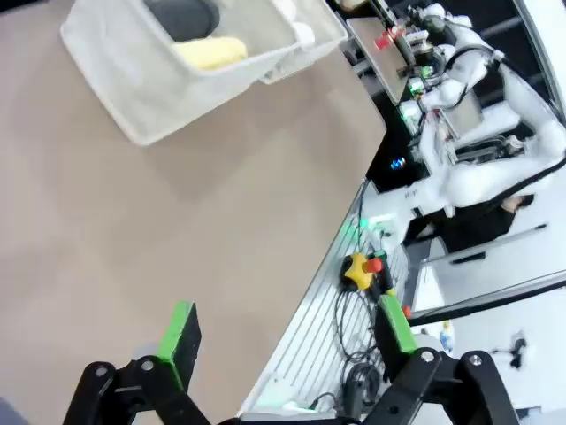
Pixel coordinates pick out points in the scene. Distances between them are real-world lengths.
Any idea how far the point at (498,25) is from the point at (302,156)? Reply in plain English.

Looks like 422.4 cm.

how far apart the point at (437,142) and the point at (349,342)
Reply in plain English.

About 222.5 cm, straight-line.

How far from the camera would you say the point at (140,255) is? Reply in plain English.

Depth: 32.2 cm.

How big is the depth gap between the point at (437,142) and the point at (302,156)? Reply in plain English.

Depth difference is 184.7 cm.

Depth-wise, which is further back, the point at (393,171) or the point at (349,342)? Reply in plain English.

The point at (393,171) is the more distant one.

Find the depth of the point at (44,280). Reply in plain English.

Maybe 23.6 cm.

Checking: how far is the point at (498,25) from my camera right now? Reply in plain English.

Estimated at 287.9 cm.

